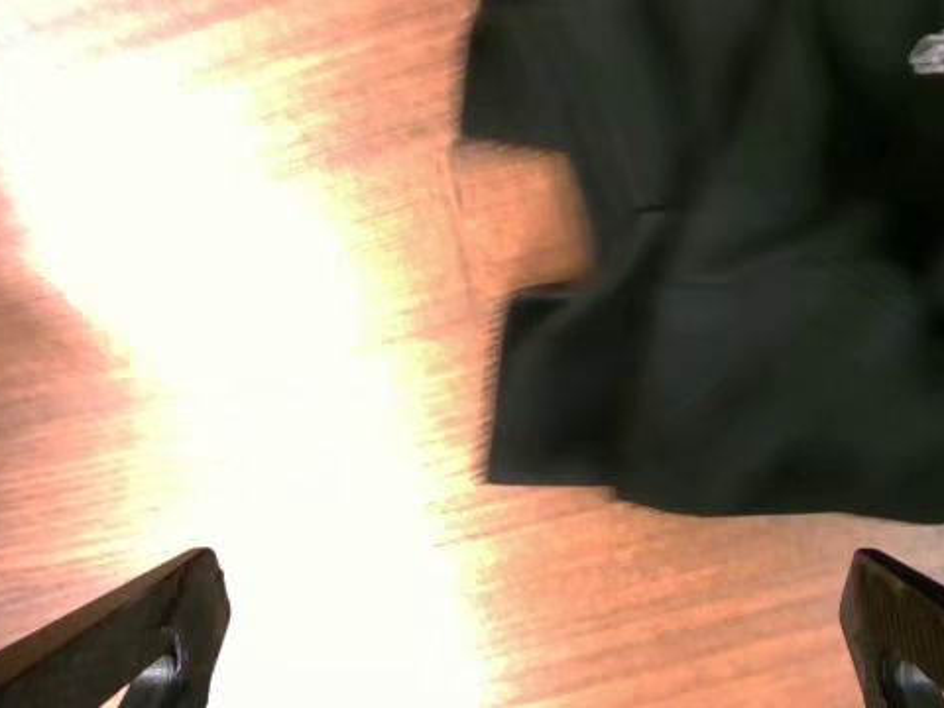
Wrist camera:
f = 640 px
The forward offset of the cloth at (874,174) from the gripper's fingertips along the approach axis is 0.121 meters.
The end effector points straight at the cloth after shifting 0.099 meters right and 0.038 meters up.
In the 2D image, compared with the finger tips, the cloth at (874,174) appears higher.
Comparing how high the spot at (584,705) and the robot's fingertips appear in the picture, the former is lower.
